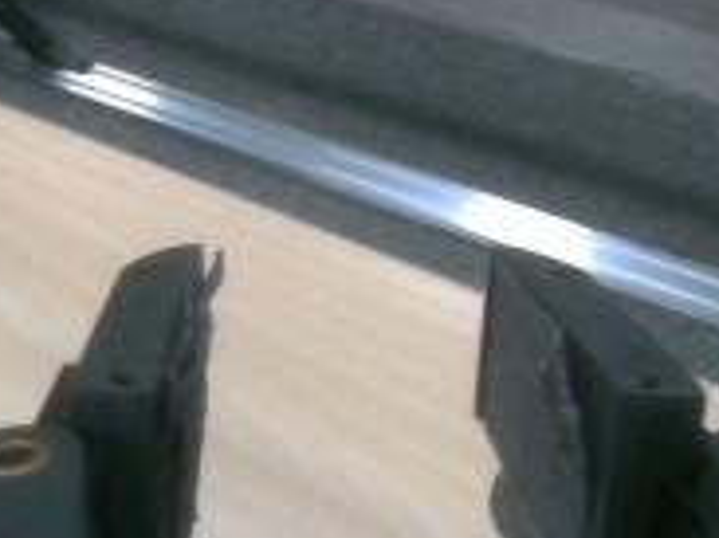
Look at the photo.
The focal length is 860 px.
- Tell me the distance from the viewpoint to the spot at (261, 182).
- 127.3 centimeters
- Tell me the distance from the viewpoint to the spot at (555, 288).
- 9.2 centimeters
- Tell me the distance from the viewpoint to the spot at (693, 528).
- 7.4 centimeters
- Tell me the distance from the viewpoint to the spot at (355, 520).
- 33.0 centimeters
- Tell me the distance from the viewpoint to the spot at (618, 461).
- 7.5 centimeters
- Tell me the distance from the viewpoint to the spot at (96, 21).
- 148.8 centimeters
